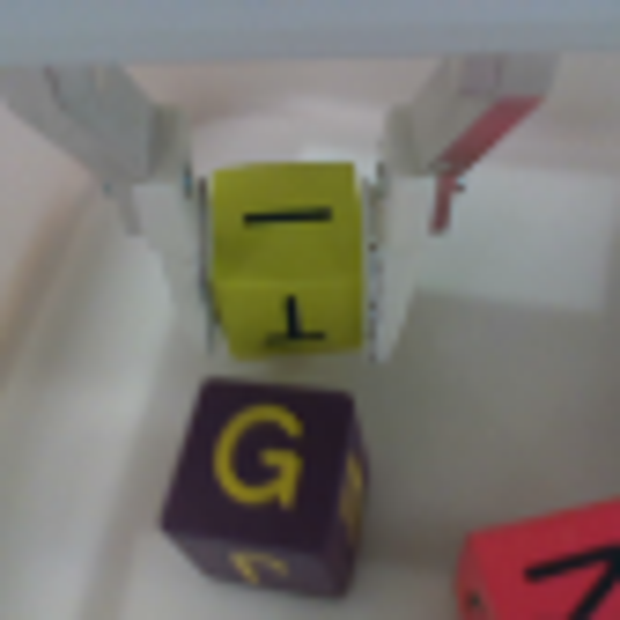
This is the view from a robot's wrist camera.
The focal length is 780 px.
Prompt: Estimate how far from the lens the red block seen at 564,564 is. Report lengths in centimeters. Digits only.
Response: 16.5

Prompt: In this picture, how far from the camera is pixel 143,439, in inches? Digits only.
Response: 9.0

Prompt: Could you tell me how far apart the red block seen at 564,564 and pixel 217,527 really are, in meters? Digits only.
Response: 0.074

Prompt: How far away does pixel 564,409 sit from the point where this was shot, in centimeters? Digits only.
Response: 22.3

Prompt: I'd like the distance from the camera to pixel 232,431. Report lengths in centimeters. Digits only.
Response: 18.1

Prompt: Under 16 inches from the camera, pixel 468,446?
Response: Yes.

